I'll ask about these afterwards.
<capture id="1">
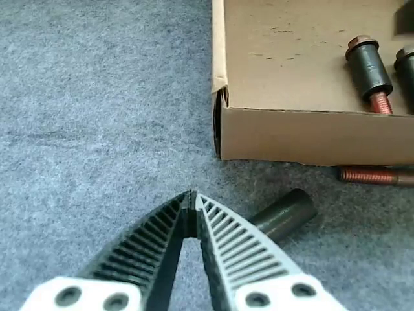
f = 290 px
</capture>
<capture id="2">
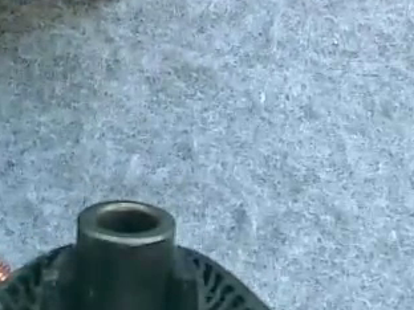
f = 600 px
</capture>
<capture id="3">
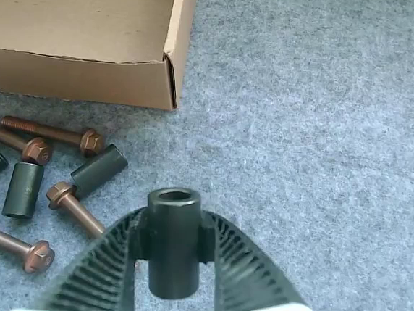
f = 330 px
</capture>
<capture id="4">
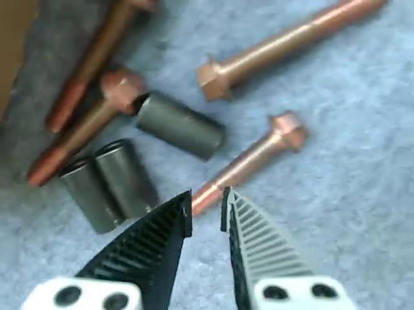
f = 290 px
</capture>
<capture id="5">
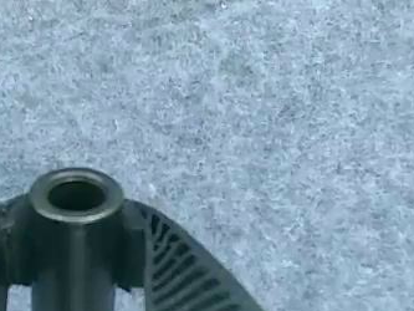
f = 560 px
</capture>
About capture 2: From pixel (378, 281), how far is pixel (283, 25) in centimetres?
9 cm
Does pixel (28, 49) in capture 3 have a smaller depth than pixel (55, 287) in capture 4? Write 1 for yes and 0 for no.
0
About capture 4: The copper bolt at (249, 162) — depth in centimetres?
12 cm
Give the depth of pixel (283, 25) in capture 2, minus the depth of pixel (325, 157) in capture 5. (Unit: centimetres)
4 cm
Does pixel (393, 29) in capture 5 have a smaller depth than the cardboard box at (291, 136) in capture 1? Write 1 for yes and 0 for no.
0
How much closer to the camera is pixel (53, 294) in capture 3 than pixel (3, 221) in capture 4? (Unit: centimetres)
7 cm
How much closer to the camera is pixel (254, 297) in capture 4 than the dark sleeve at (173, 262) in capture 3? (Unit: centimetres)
4 cm
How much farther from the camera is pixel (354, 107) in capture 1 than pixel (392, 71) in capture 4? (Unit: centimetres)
6 cm
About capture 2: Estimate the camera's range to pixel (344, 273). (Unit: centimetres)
19 cm
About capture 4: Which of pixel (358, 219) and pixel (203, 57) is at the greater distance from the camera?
Pixel (358, 219)
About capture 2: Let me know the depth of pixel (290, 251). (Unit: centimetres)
20 cm
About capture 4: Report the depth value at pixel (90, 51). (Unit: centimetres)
11 cm
